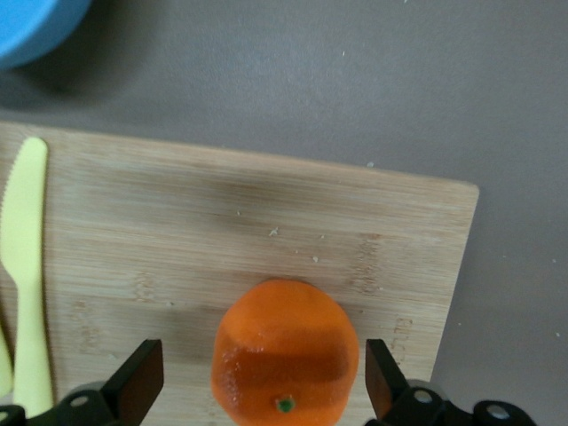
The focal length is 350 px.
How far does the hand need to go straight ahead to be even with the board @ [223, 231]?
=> About 2.5 cm
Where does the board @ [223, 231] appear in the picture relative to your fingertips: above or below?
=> Above
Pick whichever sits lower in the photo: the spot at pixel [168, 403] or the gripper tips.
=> The spot at pixel [168, 403]
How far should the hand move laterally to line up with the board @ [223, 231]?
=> Left: 2.4 cm
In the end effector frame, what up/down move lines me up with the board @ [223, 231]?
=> Up: 5.3 cm
